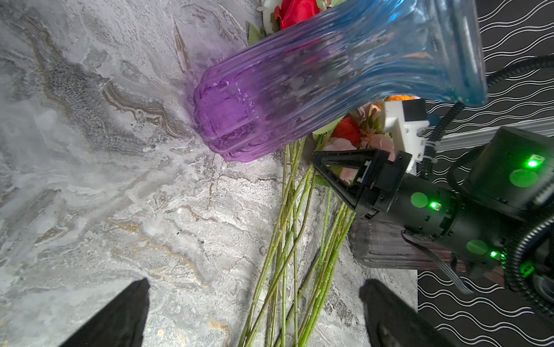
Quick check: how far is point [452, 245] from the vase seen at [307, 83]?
~0.219m
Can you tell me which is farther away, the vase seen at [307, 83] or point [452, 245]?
point [452, 245]
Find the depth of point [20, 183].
~0.143m
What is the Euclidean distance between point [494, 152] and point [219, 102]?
~0.248m
